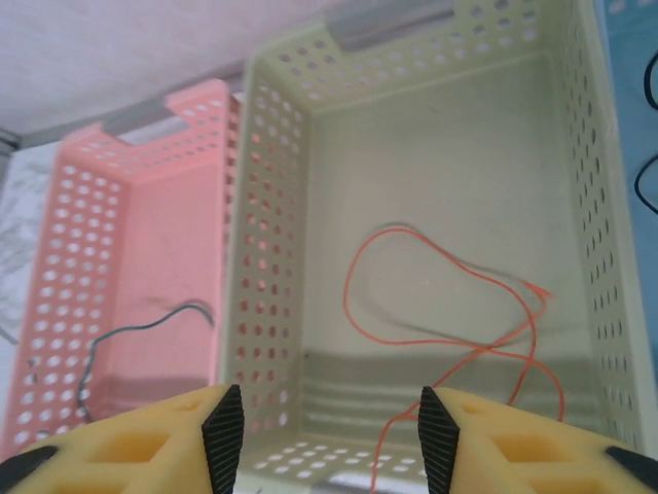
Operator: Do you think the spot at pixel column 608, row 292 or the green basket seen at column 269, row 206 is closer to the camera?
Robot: The spot at pixel column 608, row 292
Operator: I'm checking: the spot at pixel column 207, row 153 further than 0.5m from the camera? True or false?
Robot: False
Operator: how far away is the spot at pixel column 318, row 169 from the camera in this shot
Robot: ~34.1cm
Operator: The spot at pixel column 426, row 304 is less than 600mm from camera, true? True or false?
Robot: True
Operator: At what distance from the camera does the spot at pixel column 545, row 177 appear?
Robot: ~25.9cm
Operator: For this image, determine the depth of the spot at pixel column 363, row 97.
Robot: ~33.0cm
